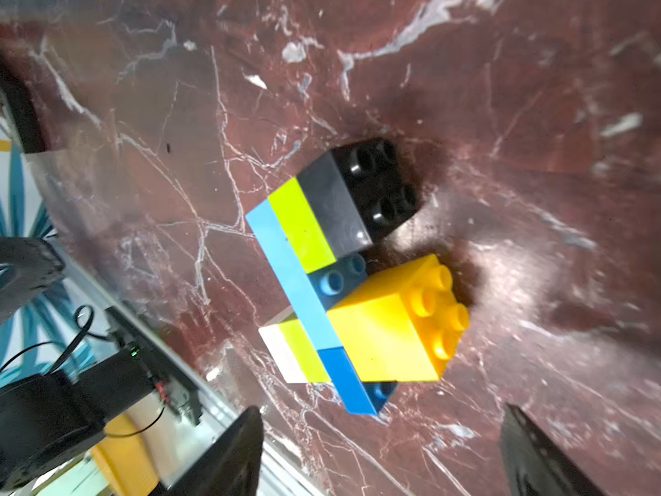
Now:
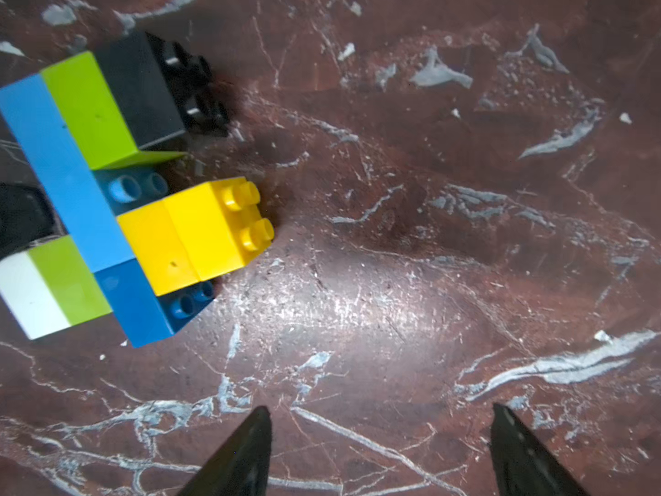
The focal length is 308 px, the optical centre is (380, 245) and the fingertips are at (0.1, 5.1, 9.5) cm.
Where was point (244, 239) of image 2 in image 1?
[436, 346]
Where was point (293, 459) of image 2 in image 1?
[415, 482]
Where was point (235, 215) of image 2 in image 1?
[426, 319]
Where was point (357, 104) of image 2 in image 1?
[611, 203]
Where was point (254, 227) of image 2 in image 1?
[446, 326]
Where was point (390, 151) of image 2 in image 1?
[645, 277]
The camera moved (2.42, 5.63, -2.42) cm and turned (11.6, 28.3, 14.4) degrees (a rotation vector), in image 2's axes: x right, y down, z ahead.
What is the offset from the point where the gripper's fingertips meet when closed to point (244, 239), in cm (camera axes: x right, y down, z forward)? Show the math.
In image 1: (436, 346)
Lens distortion: small
With the camera's turn undone = (436, 346) rotated by (-11.6, -28.3, -14.4) degrees = (315, 424)
Parallax in y = 424 - 239 = 185 px
Pixels from centre = 424 - 245 = 179 px
Depth = (focal length · move down - pixels from centre · move ahead) / parallax = (308 · 5.63 - 179 · (-2.42)) / 185 = (1734.04 - (-433.18)) / 185 = 2167.22 / 185 = 11.7 cm
Right of the camera = (x - centre x) · depth / focal length = (244 - 380) · 11.7 / 308 = -5.2 cm
Down from the camera = (y - centre y) · depth / focal length = (239 - 245) · 11.7 / 308 = -0.2 cm
From the fingertips = (right, down, depth) - fingertips = (-5.2, -0.2, 11.7) - (0.1, 5.1, 9.5) = (-5.3, -5.3, 2.2) cm
Is that point where the fingertips would close? no
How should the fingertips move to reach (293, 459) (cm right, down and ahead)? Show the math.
In image 1: (415, 482)
Lens distortion: small
With the camera's turn undone = (415, 482) rotated by (-11.6, -28.3, -14.4) degrees = (333, 607)
Parallax in y = 607 - 459 = 148 px
Pixels from centre = 607 - 245 = 362 px
Depth = (focal length · move down - pixels from centre · move ahead) / parallax = (308 · 5.63 - 362 · (-2.42)) / 148 = (1734.04 - (-876.04)) / 148 = 2610.08 / 148 = 17.6 cm
Right of the camera ≈ -5.0 cm
Down from the camera ≈ 11.4 cm
From the fingertips = (right, down, depth) - fingertips = (-5.0, 11.4, 17.6) - (0.1, 5.1, 9.5) = (-5.1, 6.3, 8.1) cm
Is that point where the fingertips would close? no
